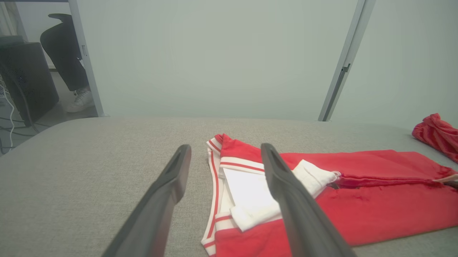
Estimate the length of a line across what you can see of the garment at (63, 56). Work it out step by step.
Real span: about 44.2 cm
Edges: (54, 26), (75, 90)
Span in pixels = sqrt((75 - 54)^2 + (90 - 26)^2) = 67 px
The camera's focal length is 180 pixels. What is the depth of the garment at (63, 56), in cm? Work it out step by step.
Depth = focal length * real span / span in pixels = 180 * 44.2 / 67 = 118.7 cm
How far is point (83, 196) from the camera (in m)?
0.219
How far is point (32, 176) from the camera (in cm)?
24.3
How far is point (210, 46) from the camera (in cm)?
63.8
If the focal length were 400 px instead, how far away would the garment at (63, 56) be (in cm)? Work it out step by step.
Depth = focal length * real span / span in pixels = 400 * 44.2 / 67 = 263.9 cm
